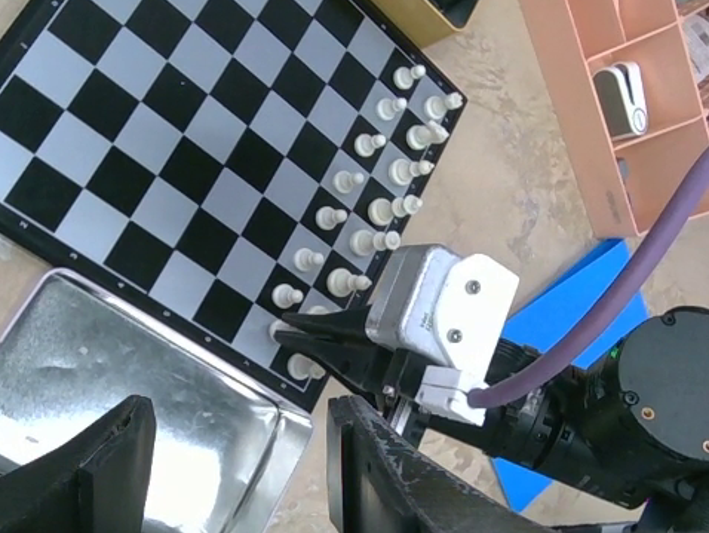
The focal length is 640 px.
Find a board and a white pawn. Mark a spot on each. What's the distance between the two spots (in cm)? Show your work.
Board: pixel (144, 138), depth ≈ 38.0 cm
White pawn: pixel (405, 73), depth ≈ 46.7 cm
Offset across the image ≈ 18.6 cm
Depth offset = 46.7 − 38.0 = 8.7 cm
Distance = √(offset across the image² + depth offset²) = √(18.6² + 8.7²) = 20.5 cm
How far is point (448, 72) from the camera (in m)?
0.515
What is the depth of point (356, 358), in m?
0.319
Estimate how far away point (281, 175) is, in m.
0.424
